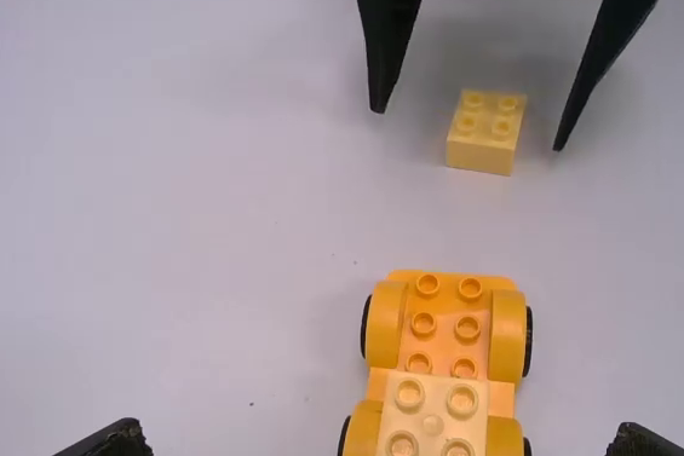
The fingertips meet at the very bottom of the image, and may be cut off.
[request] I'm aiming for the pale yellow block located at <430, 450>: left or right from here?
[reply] Right for the pale yellow block located at <430, 450>.
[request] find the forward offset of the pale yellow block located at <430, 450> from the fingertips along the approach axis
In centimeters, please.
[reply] 3.1 centimeters from the fingertips.
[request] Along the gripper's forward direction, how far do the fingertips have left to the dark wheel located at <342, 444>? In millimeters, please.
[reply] That'd be 44 millimeters.
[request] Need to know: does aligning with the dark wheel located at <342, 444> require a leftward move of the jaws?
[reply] Yes.
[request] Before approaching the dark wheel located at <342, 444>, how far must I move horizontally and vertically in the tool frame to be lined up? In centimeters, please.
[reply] It's 1.1 centimeters to the left and 4.4 centimeters down.
